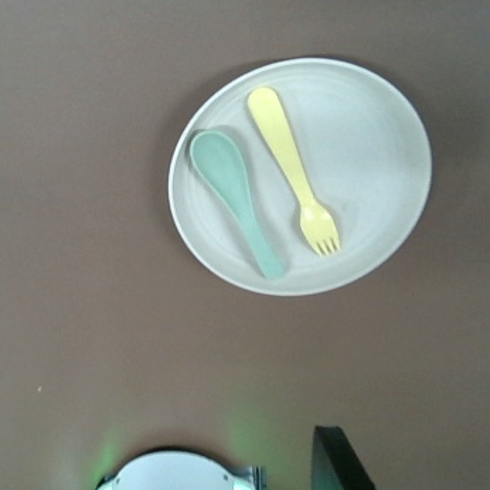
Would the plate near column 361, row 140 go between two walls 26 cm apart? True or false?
True.
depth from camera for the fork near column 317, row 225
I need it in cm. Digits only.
45.5
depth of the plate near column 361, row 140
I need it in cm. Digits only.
42.1
